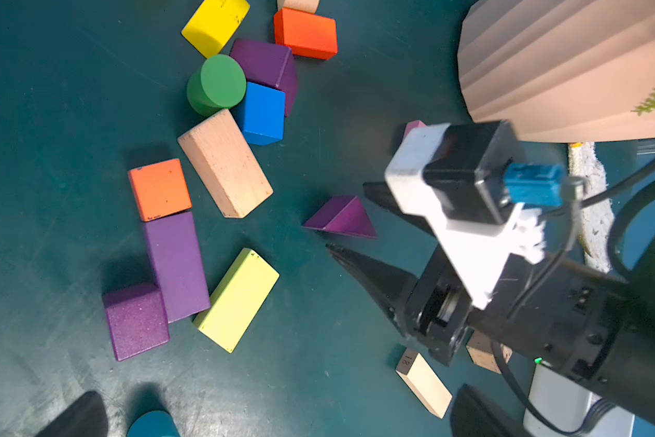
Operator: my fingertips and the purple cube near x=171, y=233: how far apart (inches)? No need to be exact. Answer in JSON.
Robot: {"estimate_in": 5}
